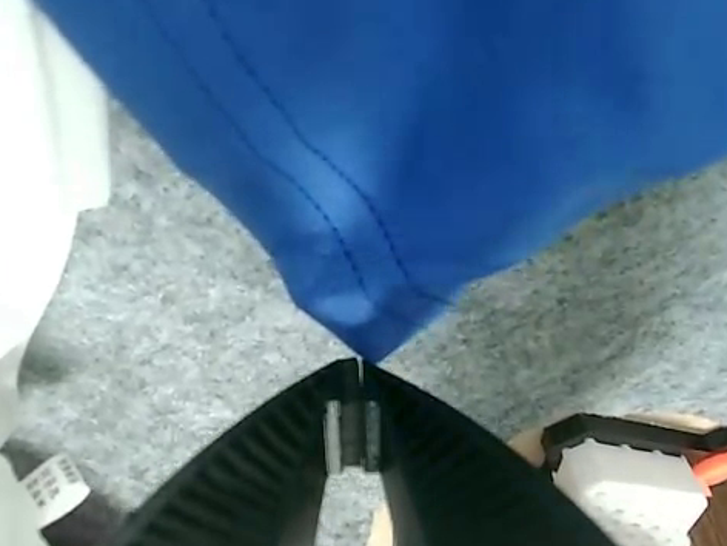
Q1. please estimate depth for the point at (x=487, y=252)
Measure in mm.
A1. 135

Q2. Estimate how far the point at (x=87, y=23) lies from the point at (x=276, y=176) in the physical scene. Measure in mm.
A2. 36

Q3. For this image, determine the depth of the point at (x=87, y=444). Measure in mm.
A3. 177

Q4. Measure the straight-line distance from the point at (x=87, y=444) to the point at (x=487, y=252). Measure in mm.
A4. 111

Q5. Determine whether the point at (x=350, y=104) is located at a distance greater than 60 mm from the camera.
A5. Yes

Q6. What's the distance to the point at (x=233, y=309) from the camera position in mm?
A6. 151

Q7. camera to the point at (x=87, y=23) distance pls
Measure in mm.
A7. 85

